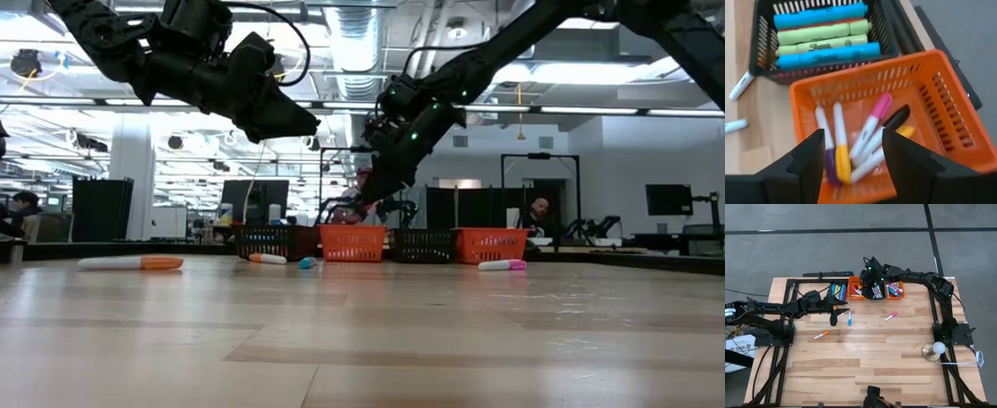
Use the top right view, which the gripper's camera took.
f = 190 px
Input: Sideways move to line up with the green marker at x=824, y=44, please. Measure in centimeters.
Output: I'd say 2.5 centimeters to the left.
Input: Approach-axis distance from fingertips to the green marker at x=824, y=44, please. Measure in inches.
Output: 5.9 inches forward.
